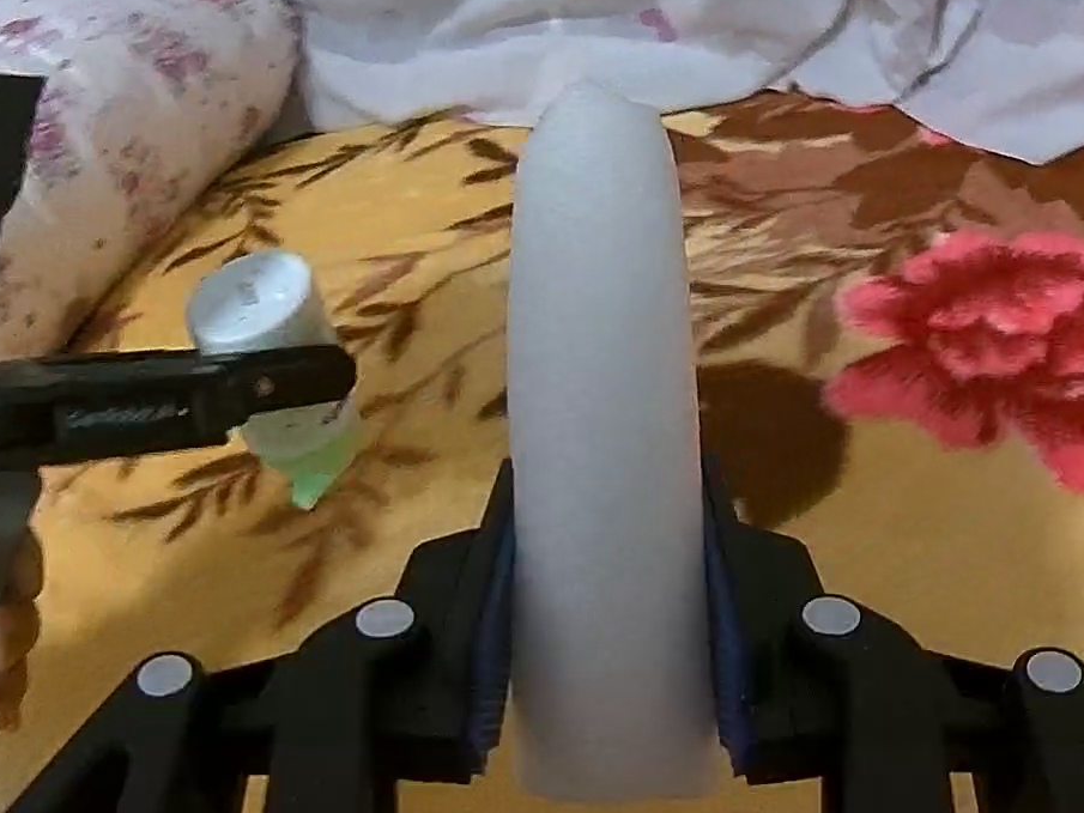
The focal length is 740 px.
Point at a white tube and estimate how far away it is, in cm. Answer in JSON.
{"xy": [607, 620], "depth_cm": 8.7}
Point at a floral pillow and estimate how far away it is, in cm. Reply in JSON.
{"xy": [162, 58], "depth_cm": 53.2}
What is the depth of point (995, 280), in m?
0.333
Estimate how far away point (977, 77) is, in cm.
45.0
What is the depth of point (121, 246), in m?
0.507
